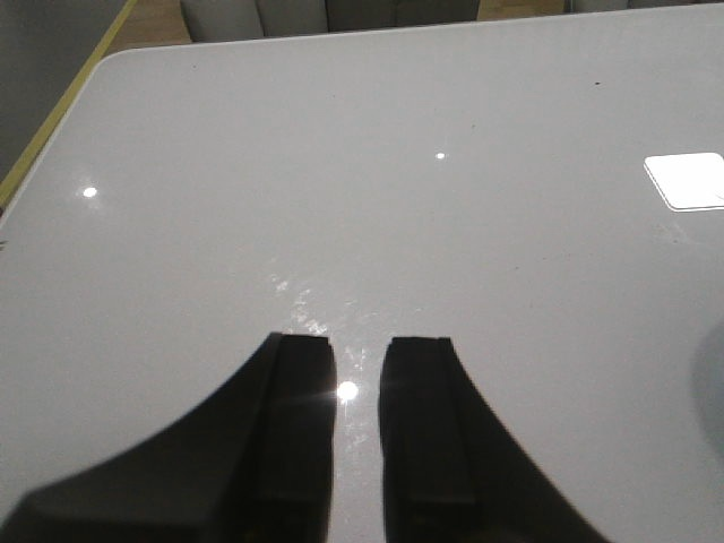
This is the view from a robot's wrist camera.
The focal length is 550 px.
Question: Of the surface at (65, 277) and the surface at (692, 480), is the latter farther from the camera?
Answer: no

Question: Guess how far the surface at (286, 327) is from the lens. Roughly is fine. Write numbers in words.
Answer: four hundred twenty-one millimetres

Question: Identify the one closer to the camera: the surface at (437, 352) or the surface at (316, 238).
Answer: the surface at (437, 352)

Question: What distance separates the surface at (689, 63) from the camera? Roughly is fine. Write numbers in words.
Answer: six hundred forty-four millimetres

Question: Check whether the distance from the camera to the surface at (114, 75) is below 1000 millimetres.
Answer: yes

